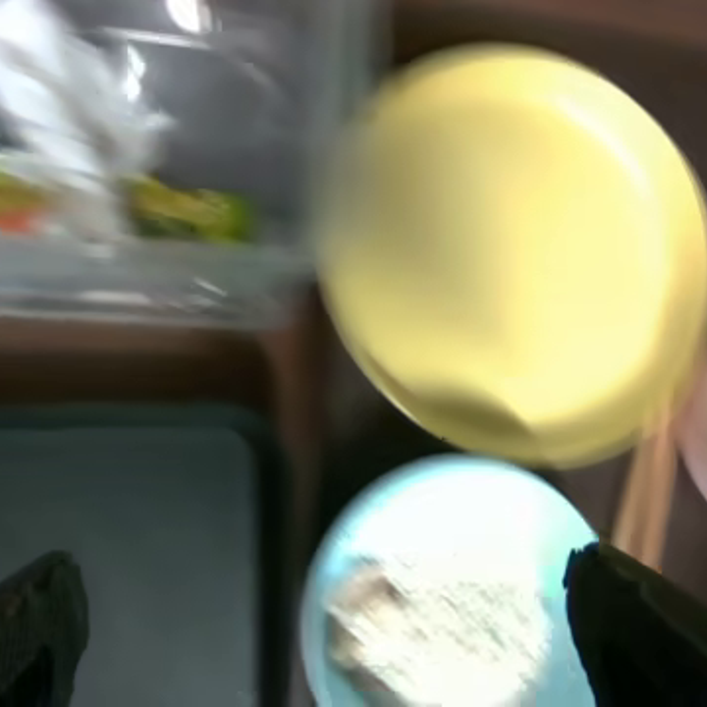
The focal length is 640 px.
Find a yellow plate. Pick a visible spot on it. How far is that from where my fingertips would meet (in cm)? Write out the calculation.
Where the fingertips would meet: pixel (314, 580), depth ≈ 9.5 cm
Yellow plate: pixel (519, 248), depth ≈ 30.0 cm
Forward = object depth - fingertip depth = 30.0 - 9.5 = 20.5 cm
Right of the fingertips ≈ 9.4 cm
Down from the fingertips ≈ -8.4 cm
Total distance = √(forward² + right² + down²) = √(20.5² + 9.4² + (-8.4)²) = 24.1 cm
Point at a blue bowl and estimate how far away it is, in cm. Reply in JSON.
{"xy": [444, 491], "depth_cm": 25.7}
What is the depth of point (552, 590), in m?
0.260
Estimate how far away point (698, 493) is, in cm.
30.3
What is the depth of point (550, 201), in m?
0.304
